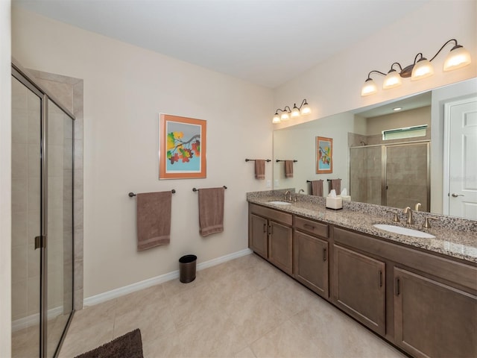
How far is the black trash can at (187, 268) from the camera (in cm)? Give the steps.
Endpoints: (187, 254), (187, 283)
Physical size ≈ 34.6 cm
Apparent size = 283 − 254 = 29 px
Focal length ≈ 190 px
Distance = focal length × physical size ÷ apparent size = 190 × 34.6 ÷ 29 = 226.7 cm
